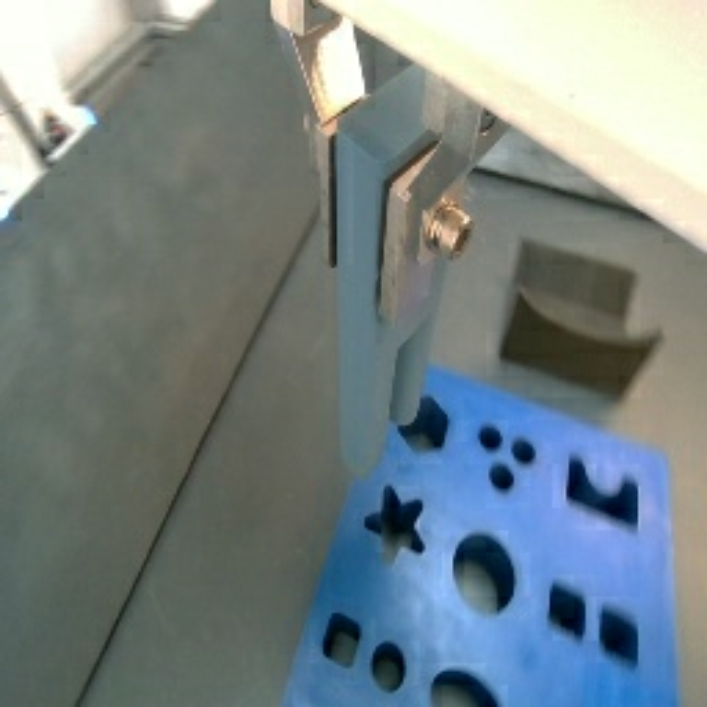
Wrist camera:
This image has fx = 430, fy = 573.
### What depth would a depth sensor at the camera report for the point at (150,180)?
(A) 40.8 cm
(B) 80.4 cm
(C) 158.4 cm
(A) 40.8 cm

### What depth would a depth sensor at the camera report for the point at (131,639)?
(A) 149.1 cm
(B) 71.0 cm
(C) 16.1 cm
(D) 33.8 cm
(D) 33.8 cm

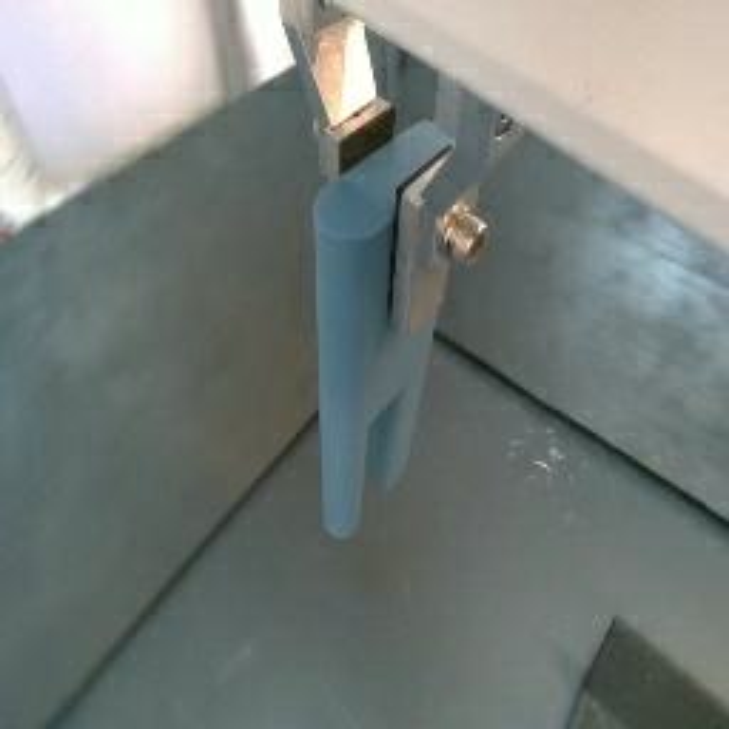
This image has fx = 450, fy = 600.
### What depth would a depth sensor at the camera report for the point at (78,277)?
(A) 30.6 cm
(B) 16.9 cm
(A) 30.6 cm

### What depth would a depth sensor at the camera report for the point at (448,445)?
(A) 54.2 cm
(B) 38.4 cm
(B) 38.4 cm

